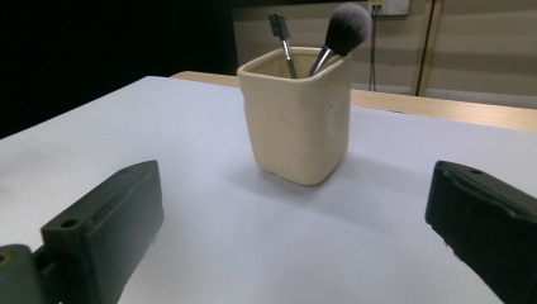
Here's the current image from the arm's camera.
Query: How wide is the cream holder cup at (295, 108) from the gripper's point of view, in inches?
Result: 3.8 in
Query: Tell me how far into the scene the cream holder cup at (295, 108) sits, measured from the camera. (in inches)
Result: 8.4 in
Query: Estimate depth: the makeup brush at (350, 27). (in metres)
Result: 0.217 m
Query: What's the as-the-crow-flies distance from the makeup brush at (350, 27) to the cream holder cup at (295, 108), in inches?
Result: 3.1 in
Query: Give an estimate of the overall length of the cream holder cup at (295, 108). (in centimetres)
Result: 13.4 cm
